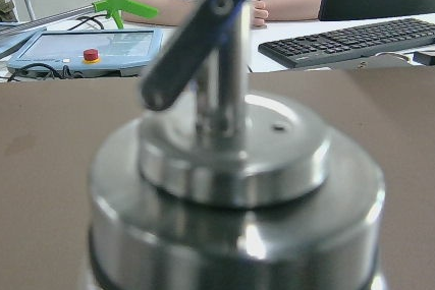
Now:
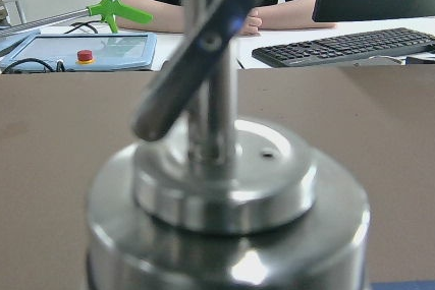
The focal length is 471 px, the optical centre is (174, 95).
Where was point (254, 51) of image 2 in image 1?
[260, 46]
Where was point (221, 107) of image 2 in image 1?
moved
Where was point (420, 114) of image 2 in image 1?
[425, 122]
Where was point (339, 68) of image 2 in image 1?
[345, 71]
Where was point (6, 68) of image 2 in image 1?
[13, 69]
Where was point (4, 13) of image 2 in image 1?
[11, 5]
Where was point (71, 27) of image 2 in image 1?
[78, 22]
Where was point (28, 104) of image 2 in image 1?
[34, 115]
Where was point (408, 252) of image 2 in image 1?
[407, 277]
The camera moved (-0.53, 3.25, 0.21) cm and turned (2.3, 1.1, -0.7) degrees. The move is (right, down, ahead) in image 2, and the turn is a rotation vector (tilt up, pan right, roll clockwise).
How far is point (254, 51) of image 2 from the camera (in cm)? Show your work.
Match in image 1: (260, 46)
Lens distortion: small
With the camera's turn undone = (260, 46) rotated by (-2.3, -1.1, 0.7) degrees = (251, 66)
Disparity in y = 66 − 51 = 15 px
Pixels from centre = 66 − 95 = -29 px
Depth = (focal length × move down − pixels from centre × move ahead) / disparity = (471 × 3.25 − (-29) × 0.21) / 15 = (1530.75 − (-6.09)) / 15 = 1536.84 / 15 = 102.5 cm
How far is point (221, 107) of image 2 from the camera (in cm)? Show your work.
Match in image 1: it moved, so can't triangulate
Depth ≈ 8.0 cm
